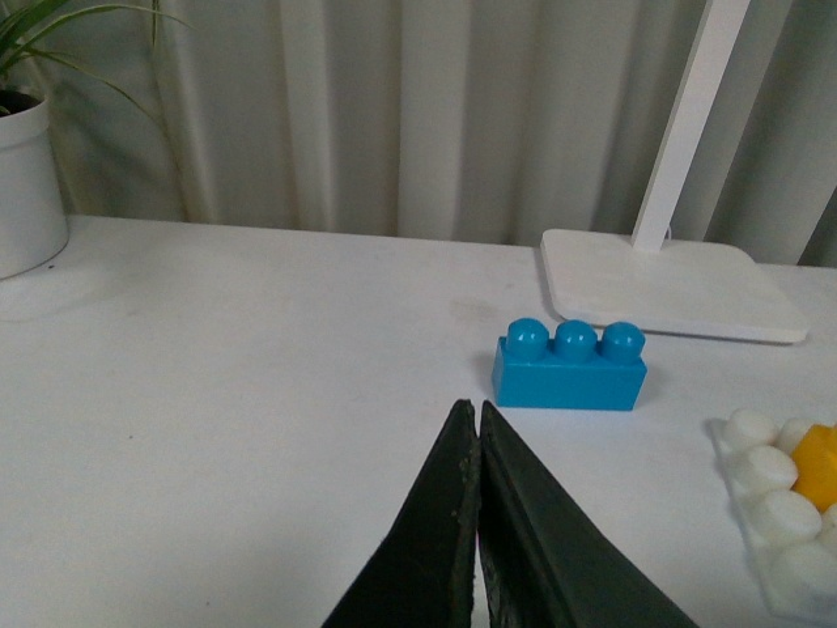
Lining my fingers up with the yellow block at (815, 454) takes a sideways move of 21.0cm to the right.
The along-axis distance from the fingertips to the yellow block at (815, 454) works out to 13.2cm.
